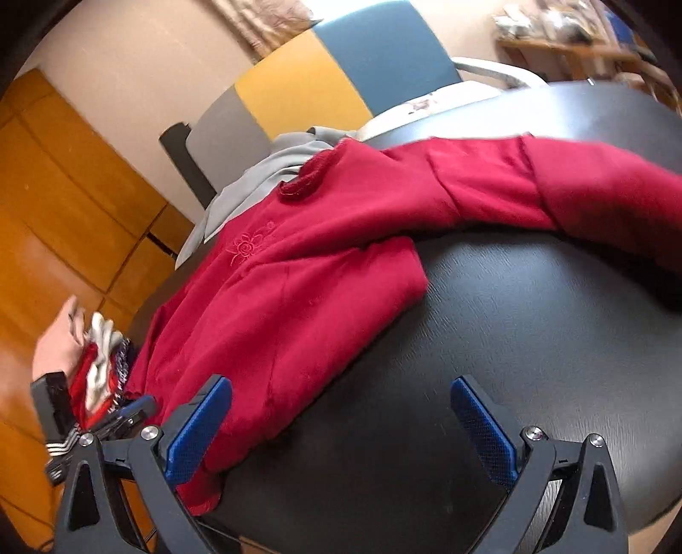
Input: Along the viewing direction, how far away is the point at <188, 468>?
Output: 2.5 inches.
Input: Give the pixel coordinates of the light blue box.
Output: This photo doesn't show any light blue box.
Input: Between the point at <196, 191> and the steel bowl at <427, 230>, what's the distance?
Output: I don't see any steel bowl in this image.
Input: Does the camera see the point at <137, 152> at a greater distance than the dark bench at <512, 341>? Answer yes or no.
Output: Yes.
